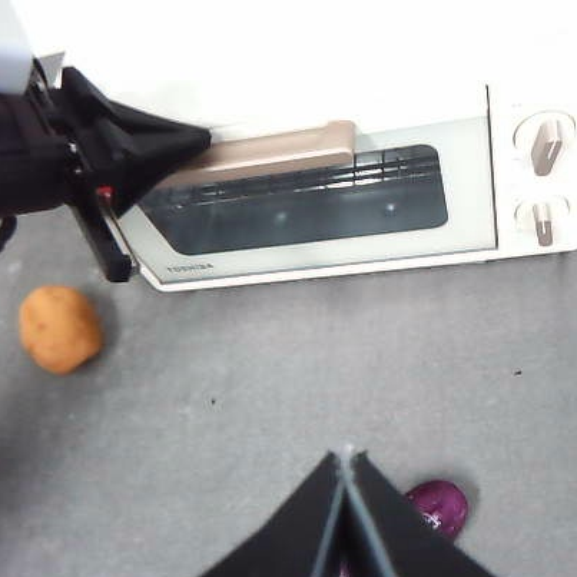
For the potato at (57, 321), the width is 65 millimeters.
